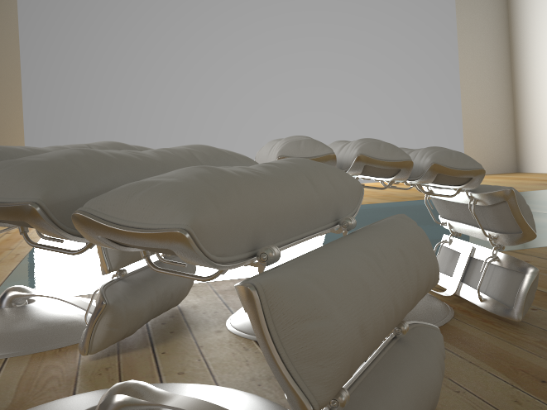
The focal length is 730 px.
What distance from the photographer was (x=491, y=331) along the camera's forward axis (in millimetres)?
1561

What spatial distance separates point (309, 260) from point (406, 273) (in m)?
0.21

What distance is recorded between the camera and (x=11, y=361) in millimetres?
1599

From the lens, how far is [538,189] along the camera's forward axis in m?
5.41

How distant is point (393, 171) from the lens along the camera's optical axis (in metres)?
1.54

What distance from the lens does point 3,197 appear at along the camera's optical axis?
2.38 ft

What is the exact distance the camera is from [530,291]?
5.15 ft

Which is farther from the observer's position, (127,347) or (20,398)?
(127,347)

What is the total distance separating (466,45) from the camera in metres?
7.96

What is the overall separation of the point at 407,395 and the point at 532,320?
2.79 ft

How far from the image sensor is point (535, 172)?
309 inches

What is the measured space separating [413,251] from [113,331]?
822 mm

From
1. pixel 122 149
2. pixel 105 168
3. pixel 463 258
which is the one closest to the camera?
pixel 105 168

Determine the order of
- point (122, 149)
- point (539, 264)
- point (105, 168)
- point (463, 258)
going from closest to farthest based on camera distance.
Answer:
point (105, 168)
point (122, 149)
point (463, 258)
point (539, 264)

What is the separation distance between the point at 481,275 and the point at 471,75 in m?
6.69

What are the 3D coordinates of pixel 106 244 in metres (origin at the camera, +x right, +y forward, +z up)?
(-0.16, 0.71, -0.04)

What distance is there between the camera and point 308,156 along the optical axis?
149cm

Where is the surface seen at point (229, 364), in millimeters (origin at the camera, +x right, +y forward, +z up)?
(-83, 1457, -307)

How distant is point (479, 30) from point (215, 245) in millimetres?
7922

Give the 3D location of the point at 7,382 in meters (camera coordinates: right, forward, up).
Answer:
(-0.50, 1.45, -0.33)

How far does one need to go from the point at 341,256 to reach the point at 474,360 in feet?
2.35

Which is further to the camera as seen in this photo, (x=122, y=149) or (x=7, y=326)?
(x=7, y=326)
